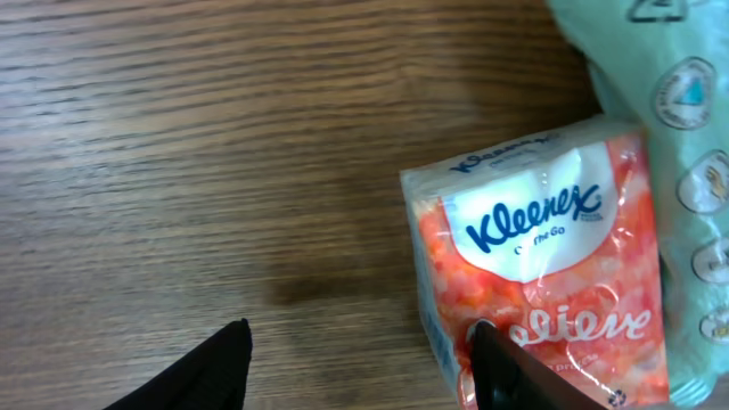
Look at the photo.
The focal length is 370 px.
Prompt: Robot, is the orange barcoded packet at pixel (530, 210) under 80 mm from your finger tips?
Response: Yes.

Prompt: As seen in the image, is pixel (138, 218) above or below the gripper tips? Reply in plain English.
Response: Pixel (138, 218) appears above the gripper tips in the image.

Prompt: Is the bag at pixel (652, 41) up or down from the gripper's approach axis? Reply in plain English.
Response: To aim directly at the bag at pixel (652, 41), the end effector must shift, in its own frame, up.

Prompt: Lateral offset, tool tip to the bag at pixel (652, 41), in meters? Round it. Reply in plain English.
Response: The left-right offset of the bag at pixel (652, 41) with respect to the end effector is 0.06 m right.

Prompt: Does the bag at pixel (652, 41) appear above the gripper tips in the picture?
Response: Yes.

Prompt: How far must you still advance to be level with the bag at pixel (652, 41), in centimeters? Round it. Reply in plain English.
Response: The forward distance from the fingertips along the approach axis to the bag at pixel (652, 41) is 1 cm.

